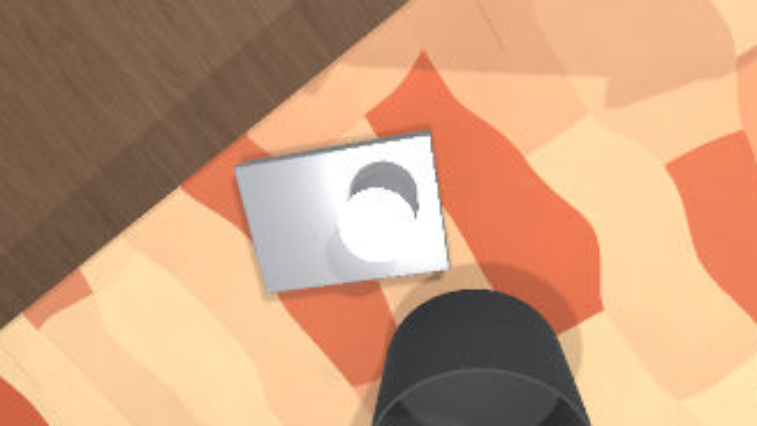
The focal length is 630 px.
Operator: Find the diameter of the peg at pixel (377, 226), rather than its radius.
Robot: 2.9 cm
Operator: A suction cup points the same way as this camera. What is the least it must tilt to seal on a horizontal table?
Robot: 17 degrees
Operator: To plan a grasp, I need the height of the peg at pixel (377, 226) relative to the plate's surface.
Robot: 2.7 cm
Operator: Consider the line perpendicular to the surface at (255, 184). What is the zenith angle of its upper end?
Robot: 0 degrees
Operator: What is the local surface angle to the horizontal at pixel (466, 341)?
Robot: 89 degrees
